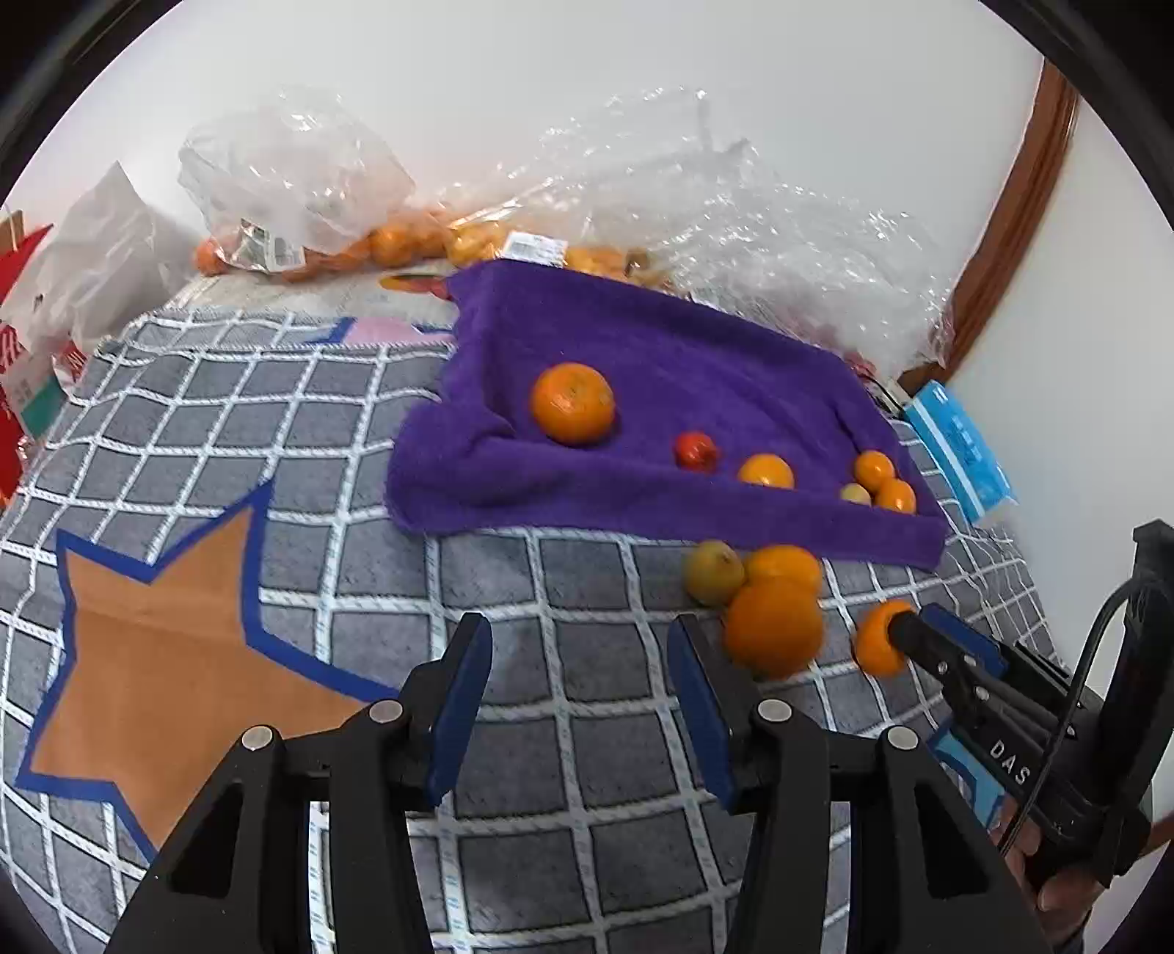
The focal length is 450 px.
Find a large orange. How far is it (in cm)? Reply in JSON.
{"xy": [572, 402], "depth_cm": 20.7}
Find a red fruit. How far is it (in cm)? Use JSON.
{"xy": [695, 452], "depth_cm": 22.5}
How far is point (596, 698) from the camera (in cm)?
15.0
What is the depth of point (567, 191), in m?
0.32
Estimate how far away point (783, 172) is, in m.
0.36
